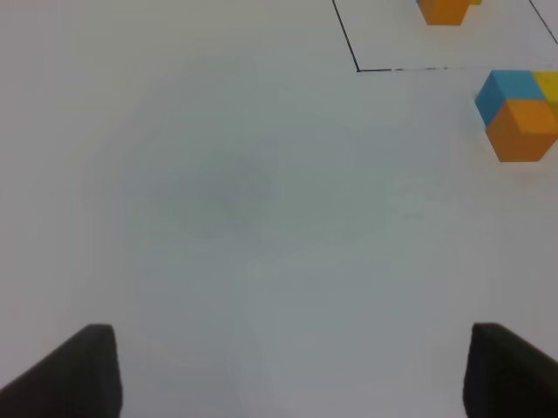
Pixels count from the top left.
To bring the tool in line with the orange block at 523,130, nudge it right.
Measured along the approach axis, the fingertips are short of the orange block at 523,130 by 334 mm.
